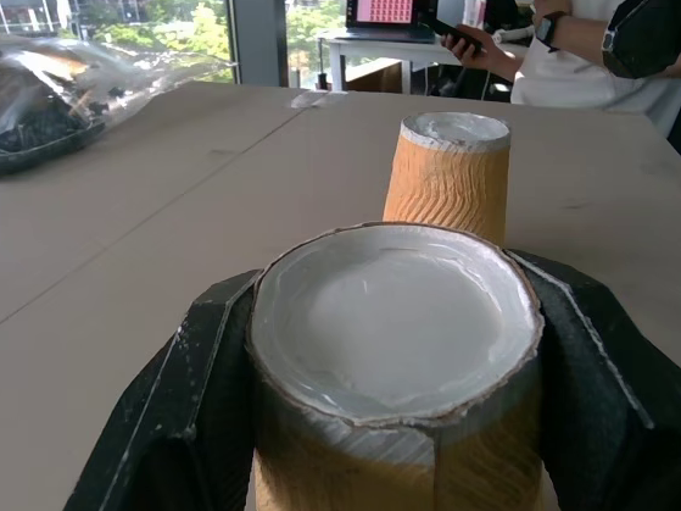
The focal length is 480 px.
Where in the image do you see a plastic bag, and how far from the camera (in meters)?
(35, 100), 0.411 meters

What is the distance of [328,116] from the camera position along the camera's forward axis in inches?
21.16

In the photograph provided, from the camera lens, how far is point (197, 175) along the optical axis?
1.279 feet

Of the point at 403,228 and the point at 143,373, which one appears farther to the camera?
the point at 403,228

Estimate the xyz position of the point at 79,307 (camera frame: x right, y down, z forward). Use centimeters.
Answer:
(-13.0, 2.6, 23.7)

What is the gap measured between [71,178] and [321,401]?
1.302ft

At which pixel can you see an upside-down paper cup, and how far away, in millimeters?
[394,361], 72 millimeters

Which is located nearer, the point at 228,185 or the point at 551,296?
the point at 551,296

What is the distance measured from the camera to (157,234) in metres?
0.30

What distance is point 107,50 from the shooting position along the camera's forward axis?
1.816ft

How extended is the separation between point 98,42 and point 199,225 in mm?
387

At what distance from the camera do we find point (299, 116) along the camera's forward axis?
535 mm

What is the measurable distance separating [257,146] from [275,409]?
15.96 inches

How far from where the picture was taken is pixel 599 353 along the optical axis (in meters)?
0.06

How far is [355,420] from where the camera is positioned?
6.2 centimetres

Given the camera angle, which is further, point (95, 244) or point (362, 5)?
point (362, 5)

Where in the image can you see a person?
(596, 33)

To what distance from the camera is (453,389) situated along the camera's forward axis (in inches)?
2.55

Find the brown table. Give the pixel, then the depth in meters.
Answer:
[133, 253], 0.282 meters

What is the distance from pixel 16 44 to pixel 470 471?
562 mm

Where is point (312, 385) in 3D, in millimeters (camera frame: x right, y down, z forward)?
(-4, 19, 68)
